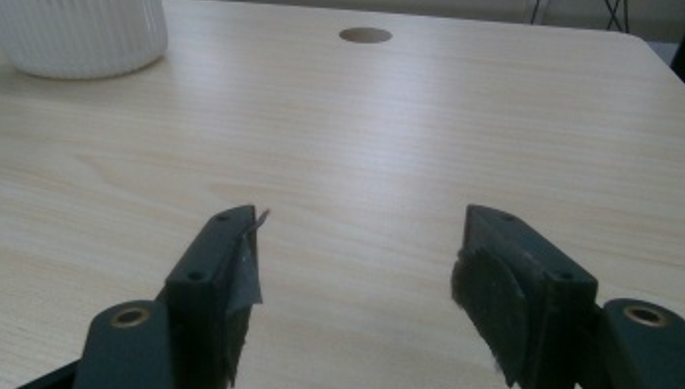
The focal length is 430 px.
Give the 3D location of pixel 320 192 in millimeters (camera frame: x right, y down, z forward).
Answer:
(-11, -1, 212)

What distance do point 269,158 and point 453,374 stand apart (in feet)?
0.474

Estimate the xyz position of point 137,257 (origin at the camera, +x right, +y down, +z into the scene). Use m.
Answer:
(-0.086, 0.027, 0.175)

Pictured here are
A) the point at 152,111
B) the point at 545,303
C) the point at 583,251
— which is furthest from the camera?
the point at 152,111

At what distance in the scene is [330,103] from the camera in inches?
11.35

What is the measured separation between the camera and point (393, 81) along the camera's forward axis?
31.8cm

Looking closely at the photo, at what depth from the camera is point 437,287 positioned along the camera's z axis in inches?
6.59

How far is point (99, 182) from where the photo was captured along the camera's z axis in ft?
0.705

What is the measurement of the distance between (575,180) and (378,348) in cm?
14.6

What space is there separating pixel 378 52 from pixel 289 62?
0.251 feet

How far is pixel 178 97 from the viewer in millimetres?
292

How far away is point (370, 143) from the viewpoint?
0.820ft

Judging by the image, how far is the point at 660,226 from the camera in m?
0.200

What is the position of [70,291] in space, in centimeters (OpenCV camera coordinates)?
(-10.6, 3.8, 16.0)

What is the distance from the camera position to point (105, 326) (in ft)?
0.194

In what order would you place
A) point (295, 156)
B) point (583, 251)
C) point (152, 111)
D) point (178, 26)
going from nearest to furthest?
point (583, 251) < point (295, 156) < point (152, 111) < point (178, 26)

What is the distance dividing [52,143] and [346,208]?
0.593ft

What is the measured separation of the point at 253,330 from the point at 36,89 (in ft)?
0.895

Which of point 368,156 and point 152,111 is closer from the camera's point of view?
point 368,156

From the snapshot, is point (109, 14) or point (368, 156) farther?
point (109, 14)

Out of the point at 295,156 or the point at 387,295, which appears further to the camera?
the point at 295,156

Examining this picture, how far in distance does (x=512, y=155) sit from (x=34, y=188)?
0.831ft

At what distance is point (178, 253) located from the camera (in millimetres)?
177
